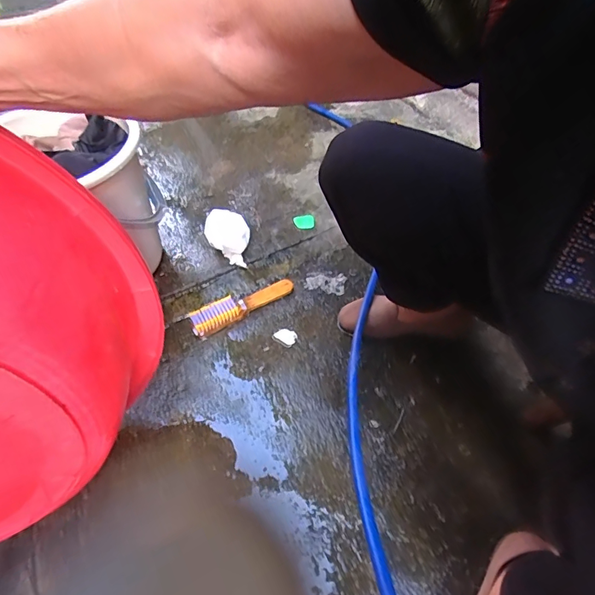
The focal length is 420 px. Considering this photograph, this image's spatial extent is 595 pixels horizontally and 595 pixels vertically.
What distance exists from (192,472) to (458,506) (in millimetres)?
418

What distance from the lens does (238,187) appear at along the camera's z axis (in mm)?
1111

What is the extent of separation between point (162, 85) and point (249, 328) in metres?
0.612

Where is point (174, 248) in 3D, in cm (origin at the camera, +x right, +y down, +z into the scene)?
(-28.7, -11.6, 98.7)

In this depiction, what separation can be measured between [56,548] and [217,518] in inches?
9.80

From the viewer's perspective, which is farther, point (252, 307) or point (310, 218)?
point (310, 218)

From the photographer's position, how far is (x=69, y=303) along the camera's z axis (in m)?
0.409

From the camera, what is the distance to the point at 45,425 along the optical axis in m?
0.429

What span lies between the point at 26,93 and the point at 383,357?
2.137 ft

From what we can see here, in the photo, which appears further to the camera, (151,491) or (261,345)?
(261,345)

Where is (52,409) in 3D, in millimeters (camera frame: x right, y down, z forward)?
(-241, 111, 416)

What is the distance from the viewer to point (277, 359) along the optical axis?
81.2cm

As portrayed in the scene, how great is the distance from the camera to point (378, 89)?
0.274 meters

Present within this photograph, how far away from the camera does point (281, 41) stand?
24.2 centimetres

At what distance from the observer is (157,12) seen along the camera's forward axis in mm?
252

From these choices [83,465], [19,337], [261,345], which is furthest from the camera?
[261,345]

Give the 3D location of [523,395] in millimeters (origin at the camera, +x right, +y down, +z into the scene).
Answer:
(386, 167, 721)

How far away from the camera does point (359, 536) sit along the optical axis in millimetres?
625

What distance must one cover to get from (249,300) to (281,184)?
39.3 centimetres

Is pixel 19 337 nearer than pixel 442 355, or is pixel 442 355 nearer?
pixel 19 337

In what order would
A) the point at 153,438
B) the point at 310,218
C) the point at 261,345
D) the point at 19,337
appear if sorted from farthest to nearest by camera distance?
1. the point at 310,218
2. the point at 261,345
3. the point at 153,438
4. the point at 19,337

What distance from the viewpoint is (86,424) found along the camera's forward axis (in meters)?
0.459

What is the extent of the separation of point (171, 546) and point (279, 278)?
1.741 feet
